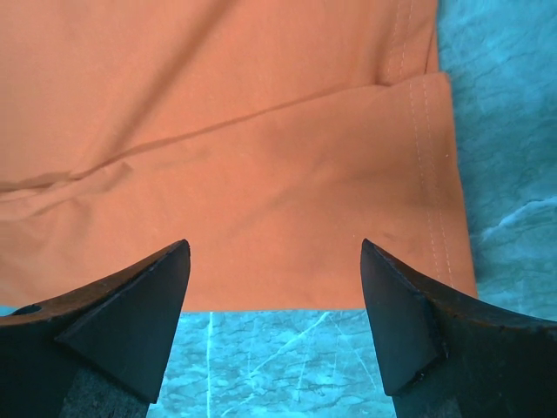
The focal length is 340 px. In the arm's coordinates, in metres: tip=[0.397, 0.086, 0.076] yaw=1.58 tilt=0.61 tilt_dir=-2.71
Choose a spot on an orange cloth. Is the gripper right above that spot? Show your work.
Orange cloth: pixel (270, 132)
Going straight down, the gripper lands at: (306, 206)
Error right in the picture ≈ -0.022 m
Error up in the picture ≈ 0.043 m
Picture right, in the arm's axes = (cos(yaw), sin(yaw)) = (cos(1.58), sin(1.58)) = (-0.009, 1.000)
Picture up, in the arm's axes = (-sin(yaw), cos(yaw)) = (-1.000, -0.009)
Move = error right * picture right + error up * picture up = -0.022 * (-0.009, 1.000) + 0.043 * (-1.000, -0.009) = (-0.043, -0.022) m
New position = tip + move = (0.397, 0.086) + (-0.043, -0.022) = (0.354, 0.064) m
Length of the move = sqrt((-0.043)^2 + (-0.022)^2) = 0.048 m
Lined up (within 0.02 m)? 0.048 >= 0.02, so no
